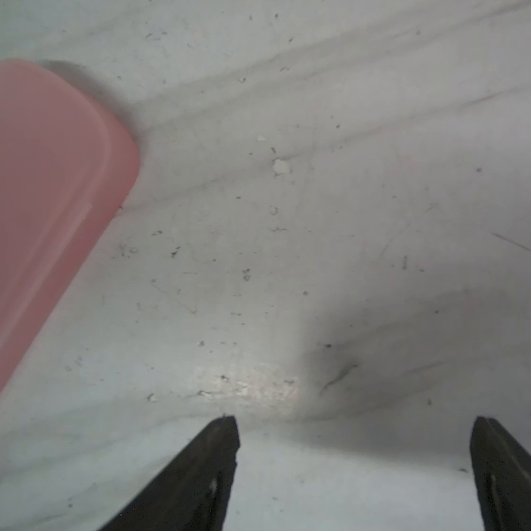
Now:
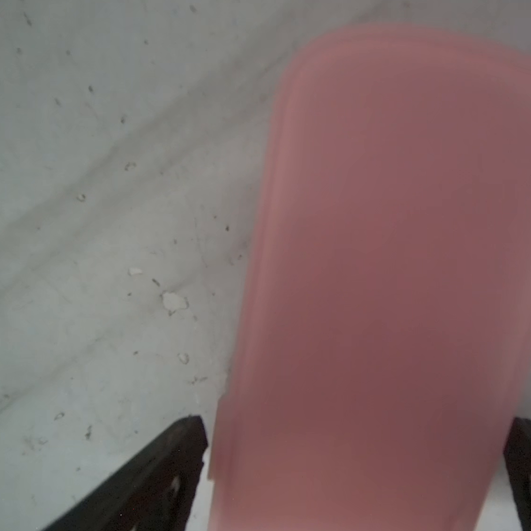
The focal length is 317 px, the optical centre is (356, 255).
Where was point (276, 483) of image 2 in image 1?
[314, 326]
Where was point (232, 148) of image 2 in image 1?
[358, 76]
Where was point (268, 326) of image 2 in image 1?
[346, 201]
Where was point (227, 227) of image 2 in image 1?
[338, 125]
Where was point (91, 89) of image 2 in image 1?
[276, 16]
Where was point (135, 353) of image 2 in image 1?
[238, 198]
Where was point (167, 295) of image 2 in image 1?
[278, 161]
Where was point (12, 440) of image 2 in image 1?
[109, 243]
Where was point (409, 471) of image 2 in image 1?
[420, 340]
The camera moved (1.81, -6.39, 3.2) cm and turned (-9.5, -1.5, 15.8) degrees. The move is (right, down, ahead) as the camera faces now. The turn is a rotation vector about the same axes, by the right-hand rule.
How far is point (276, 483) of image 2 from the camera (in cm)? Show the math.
In image 1: (314, 326)
Lens distortion: small, but non-square pixels can throw off triangulation
Depth by eye ≈ 10.9 cm
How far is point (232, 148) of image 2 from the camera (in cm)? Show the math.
In image 1: (358, 76)
Lens distortion: small, but non-square pixels can throw off triangulation
Depth by eye ≈ 9.4 cm
